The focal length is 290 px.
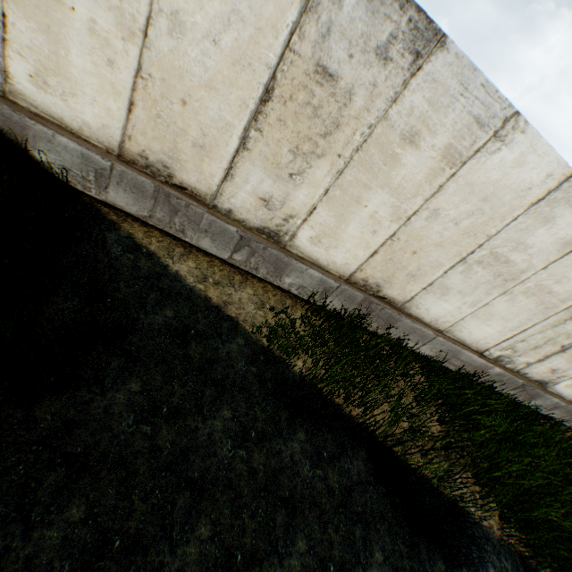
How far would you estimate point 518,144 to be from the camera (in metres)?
3.36

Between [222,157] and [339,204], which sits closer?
[222,157]

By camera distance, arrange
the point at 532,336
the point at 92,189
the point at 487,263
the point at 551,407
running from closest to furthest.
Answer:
the point at 92,189
the point at 487,263
the point at 532,336
the point at 551,407

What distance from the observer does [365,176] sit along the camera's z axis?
3.67 meters

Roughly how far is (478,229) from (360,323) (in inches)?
95.4

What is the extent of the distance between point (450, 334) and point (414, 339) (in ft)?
2.26

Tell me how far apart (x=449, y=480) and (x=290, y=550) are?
304 cm

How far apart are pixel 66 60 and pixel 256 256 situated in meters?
3.05

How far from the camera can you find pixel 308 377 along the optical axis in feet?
13.7

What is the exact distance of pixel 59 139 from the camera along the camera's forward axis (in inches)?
137

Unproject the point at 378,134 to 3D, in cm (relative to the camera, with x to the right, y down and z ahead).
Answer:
(108, -177, 335)

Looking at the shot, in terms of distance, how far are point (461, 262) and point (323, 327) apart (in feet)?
7.96

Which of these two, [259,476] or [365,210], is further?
[365,210]

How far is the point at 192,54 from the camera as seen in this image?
2.92 metres

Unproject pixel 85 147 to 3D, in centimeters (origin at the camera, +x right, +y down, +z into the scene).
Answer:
(-247, -170, 352)

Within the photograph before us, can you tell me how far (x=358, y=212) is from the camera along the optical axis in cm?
400

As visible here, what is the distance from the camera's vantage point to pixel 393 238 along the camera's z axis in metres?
4.26

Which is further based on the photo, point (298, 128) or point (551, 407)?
point (551, 407)

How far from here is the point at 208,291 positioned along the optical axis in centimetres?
420

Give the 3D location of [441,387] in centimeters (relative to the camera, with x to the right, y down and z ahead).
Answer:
(282, 185, 520)

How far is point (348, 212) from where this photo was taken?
4008 mm

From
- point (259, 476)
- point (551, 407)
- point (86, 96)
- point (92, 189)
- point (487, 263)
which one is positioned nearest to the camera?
point (259, 476)

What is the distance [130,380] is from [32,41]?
11.7 feet
